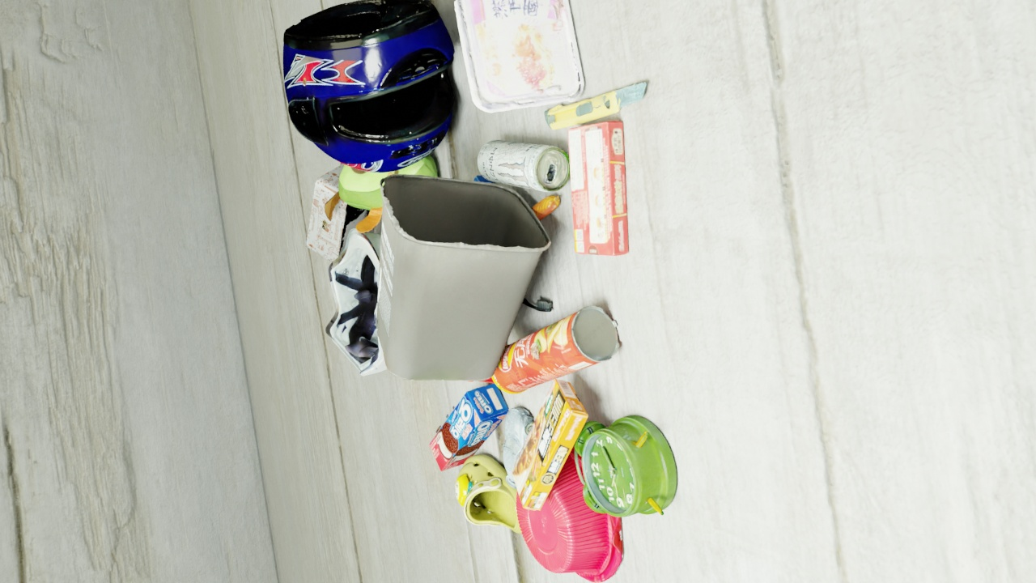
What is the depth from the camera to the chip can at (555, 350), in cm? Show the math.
Opposite edges: (491, 377), (617, 330)
Actual span across the view: about 17.5 cm
Apparent span = sqrt((617 - 491)^2 + (377 - 330)^2) = 134 px
Focal length: about 740 px
Depth = focal length * actual span / apparent span = 740 * 17.5 / 134 = 96.6 cm
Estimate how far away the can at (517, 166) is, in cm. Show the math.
Opposite edges: (477, 162), (569, 170)
Actual span across the view: about 12.1 cm
Apparent span = sqrt((569 - 477)^2 + (170 - 162)^2) = 92 px
Depth = focal length * actual span / apparent span = 740 * 12.1 / 92 = 97.3 cm
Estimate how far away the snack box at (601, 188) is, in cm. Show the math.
Opposite edges: (595, 123), (601, 255)
Actual span across the view: about 15.6 cm
Apparent span = sqrt((601 - 595)^2 + (255 - 123)^2) = 132 px
Depth = focal length * actual span / apparent span = 740 * 15.6 / 132 = 87.5 cm
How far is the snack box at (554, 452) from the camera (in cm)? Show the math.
Opposite edges: (574, 392), (520, 500)
Actual span across the view: about 15.4 cm
Apparent span = sqrt((574 - 520)^2 + (500 - 392)^2) = 121 px
Depth = focal length * actual span / apparent span = 740 * 15.4 / 121 = 94.2 cm
